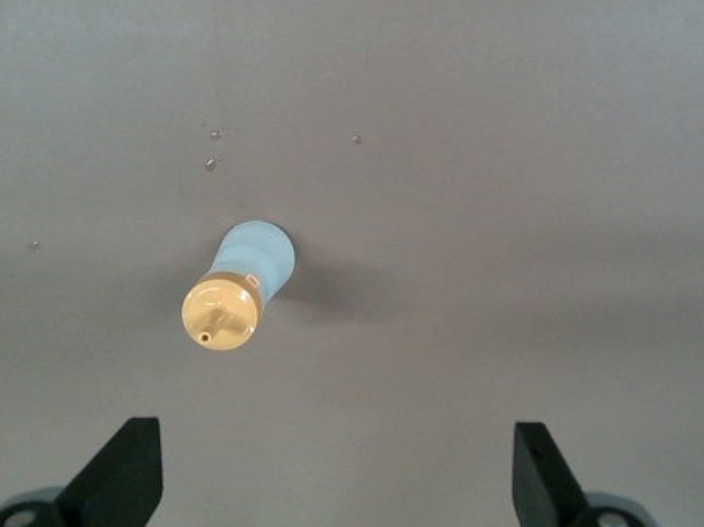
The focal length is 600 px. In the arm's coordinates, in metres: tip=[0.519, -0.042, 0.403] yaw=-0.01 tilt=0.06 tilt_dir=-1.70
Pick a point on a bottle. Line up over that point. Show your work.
Bottle: at (250, 268)
Going straight down, the gripper lands at: (368, 204)
Offset right in the picture ≈ -0.087 m
Offset up in the picture ≈ -0.029 m
Picture right, in the arm's axes = (cos(yaw), sin(yaw)) = (cos(-0.01), sin(-0.01)) = (1.000, -0.010)
Picture up, in the arm's axes = (-sin(yaw), cos(yaw)) = (0.010, 1.000)
Move = offset right × picture right + offset up × picture up = -0.087 × (1.000, -0.010) + (-0.029) × (0.010, 1.000) = (-0.087, -0.028) m
Goal = tip + move = (0.519, -0.042) + (-0.087, -0.028) = (0.432, -0.070) m
Length of the move = √((-0.087)² + (-0.028)²) = 0.091 m
Lined up already (within 0.02 m)? 0.091 ≥ 0.02, so no
